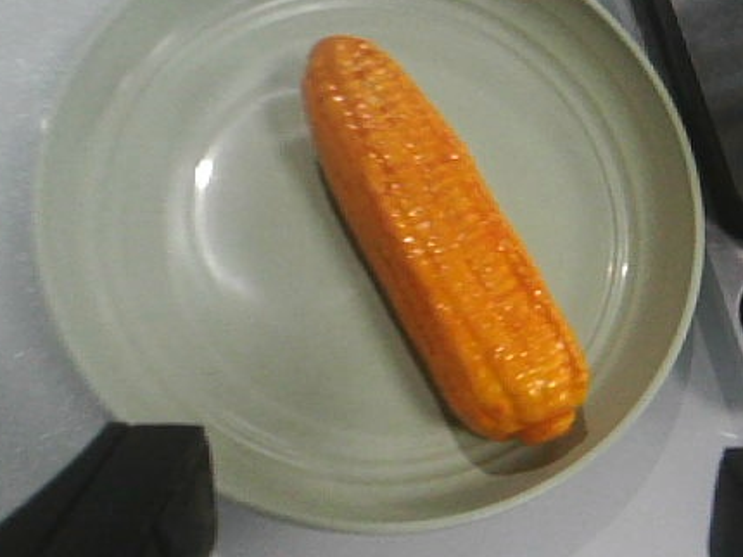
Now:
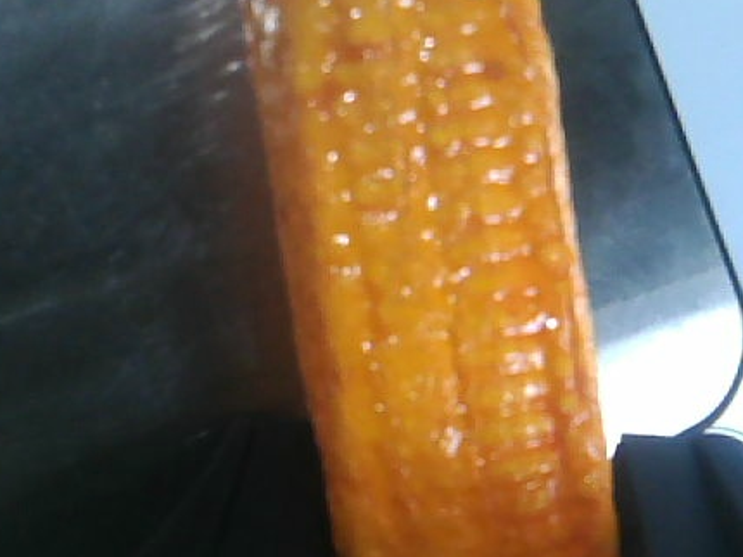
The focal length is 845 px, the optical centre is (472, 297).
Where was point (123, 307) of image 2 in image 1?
out of view
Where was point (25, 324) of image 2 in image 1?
[731, 72]
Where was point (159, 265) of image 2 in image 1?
out of view
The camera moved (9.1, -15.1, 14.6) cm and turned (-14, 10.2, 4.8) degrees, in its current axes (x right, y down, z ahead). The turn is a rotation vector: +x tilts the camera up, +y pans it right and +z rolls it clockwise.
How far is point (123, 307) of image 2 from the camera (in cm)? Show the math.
Match in image 1: out of view, so can't triangulate
Estimated depth ≈ 12.6 cm
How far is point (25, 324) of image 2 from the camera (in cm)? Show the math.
Match in image 1: (731, 72)
Lens distortion: small
Corrected for the turn = (731, 72) rotated by (14, -10.2, -4.8) degrees = (561, -173)
Shift in x = 561 − 25 = 536 px
Pixels from centre = 561 − 472 = 89 px
Depth = (focal length × move right − pixels from centre × move ahead) / shift = (845 × 9.1 − 89 × 14.6) / 536 = (7689.5 − 1299.4) / 536 = 6390.1 / 536 = 11.9 cm
